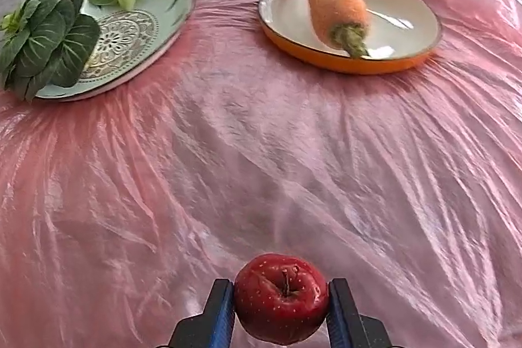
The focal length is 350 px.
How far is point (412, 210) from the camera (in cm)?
19.7
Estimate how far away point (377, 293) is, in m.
0.18
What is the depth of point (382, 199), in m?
0.20
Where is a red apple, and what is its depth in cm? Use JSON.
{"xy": [281, 299], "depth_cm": 10.2}
